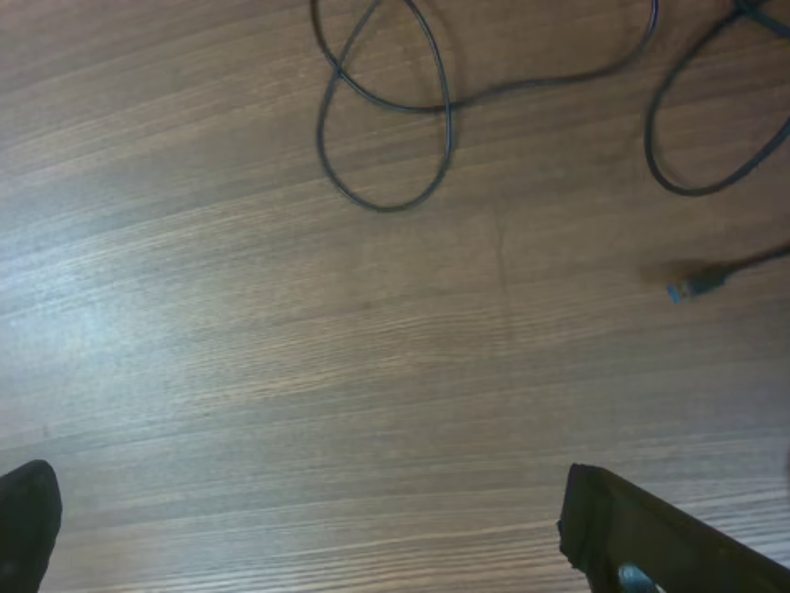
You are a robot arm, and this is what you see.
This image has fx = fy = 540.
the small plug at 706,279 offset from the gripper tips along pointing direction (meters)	0.253
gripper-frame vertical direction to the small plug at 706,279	down
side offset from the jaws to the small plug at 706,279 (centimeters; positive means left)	-25.5
